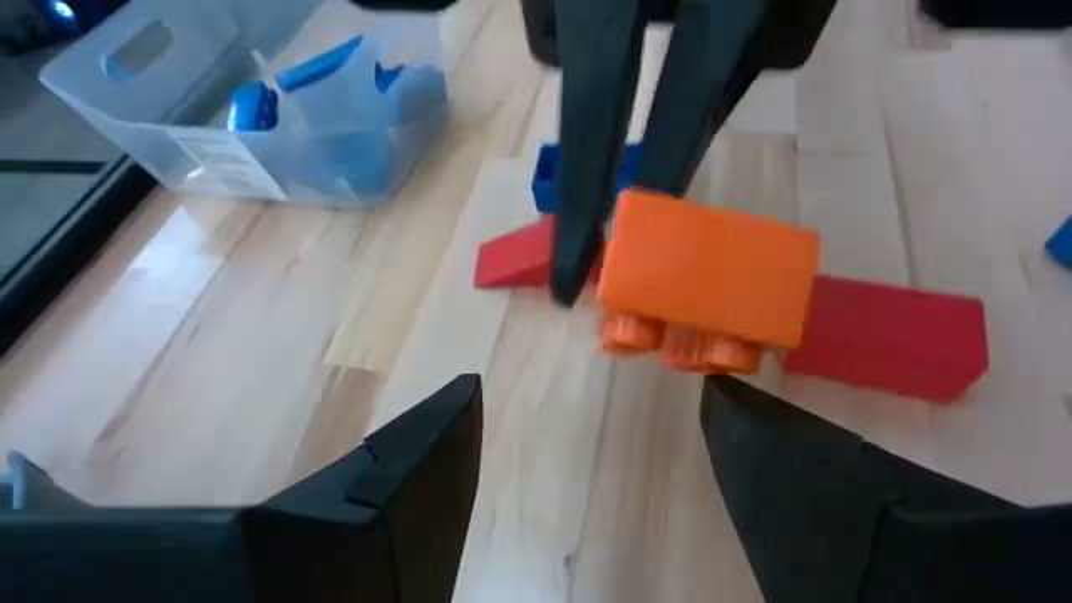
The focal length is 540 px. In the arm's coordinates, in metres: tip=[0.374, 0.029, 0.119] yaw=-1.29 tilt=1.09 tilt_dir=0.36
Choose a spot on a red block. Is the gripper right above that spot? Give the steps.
Red block: at (895, 337)
Going straight down, the gripper lands at: (617, 564)
Error right in the image: about 0.105 m
Error up in the image: about 0.059 m
Image right, in the arm's axes = (cos(yaw), sin(yaw)) = (cos(-1.29), sin(-1.29)) = (0.277, -0.961)
Image up, in the arm's axes = (-sin(yaw), cos(yaw)) = (0.961, 0.277)
Move = error right * image right + error up * image up = 0.105 * (0.277, -0.961) + 0.059 * (0.961, 0.277) = (0.086, -0.085) m
New position = tip + move = (0.374, 0.029) + (0.086, -0.085) = (0.460, -0.056) m
Length of the move = sqrt(0.086^2 + (-0.085)^2) = 0.121 m
Lined up (within 0.02 m)? 0.121 >= 0.02, so no
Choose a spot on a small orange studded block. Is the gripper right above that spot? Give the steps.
Small orange studded block: at (709, 268)
Going straight down, the gripper lands at: (617, 564)
Error right in the image: about 0.021 m
Error up in the image: about 0.001 m
Image right, in the arm's axes = (cos(yaw), sin(yaw)) = (cos(-1.29), sin(-1.29)) = (0.277, -0.961)
Image up, in the arm's axes = (-sin(yaw), cos(yaw)) = (0.961, 0.277)
Move = error right * image right + error up * image up = 0.021 * (0.277, -0.961) + 0.001 * (0.961, 0.277) = (0.007, -0.020) m
New position = tip + move = (0.374, 0.029) + (0.007, -0.020) = (0.381, 0.009) m
Length of the move = sqrt(0.007^2 + (-0.020)^2) = 0.021 m
Lined up (within 0.02 m)? 0.021 >= 0.02, so no
